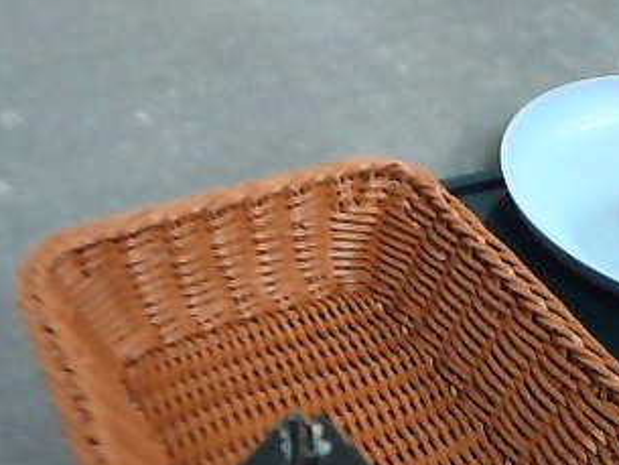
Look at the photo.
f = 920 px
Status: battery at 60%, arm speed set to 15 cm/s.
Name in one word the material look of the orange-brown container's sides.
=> Wicker
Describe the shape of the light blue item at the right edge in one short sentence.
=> It has a rounded, curved rim.
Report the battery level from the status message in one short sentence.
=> The battery is at 60%.
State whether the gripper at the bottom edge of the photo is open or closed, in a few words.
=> It looks closed.
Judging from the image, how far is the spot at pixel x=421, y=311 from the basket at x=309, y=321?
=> 52 mm.
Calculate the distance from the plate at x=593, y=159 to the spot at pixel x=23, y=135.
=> 338 mm.
